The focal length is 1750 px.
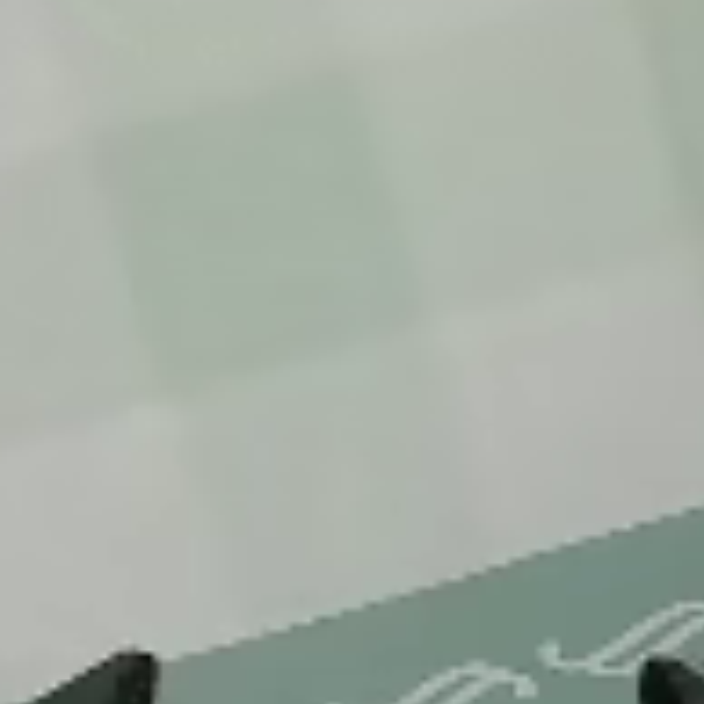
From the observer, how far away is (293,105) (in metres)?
0.25

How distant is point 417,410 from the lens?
0.837ft

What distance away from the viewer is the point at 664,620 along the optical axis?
0.861 feet

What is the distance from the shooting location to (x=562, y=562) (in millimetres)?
260

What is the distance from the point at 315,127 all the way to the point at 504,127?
0.03 meters

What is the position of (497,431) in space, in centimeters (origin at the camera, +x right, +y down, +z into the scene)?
(2.1, 1.2, 25.6)

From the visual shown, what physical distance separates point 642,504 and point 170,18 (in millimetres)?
98

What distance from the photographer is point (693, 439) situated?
0.26 m

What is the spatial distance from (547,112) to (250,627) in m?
0.09

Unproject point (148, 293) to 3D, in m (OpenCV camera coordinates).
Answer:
(-0.029, -0.008, 0.251)

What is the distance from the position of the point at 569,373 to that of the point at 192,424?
5.6cm

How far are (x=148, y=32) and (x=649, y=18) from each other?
2.72 inches

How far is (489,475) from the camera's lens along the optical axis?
25.7 centimetres

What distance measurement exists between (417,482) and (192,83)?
0.07 m

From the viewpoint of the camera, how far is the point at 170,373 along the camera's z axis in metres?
0.25

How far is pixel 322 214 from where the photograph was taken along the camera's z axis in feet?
0.82

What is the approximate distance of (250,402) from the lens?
0.26 m

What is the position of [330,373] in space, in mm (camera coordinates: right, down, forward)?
(-3, 3, 254)
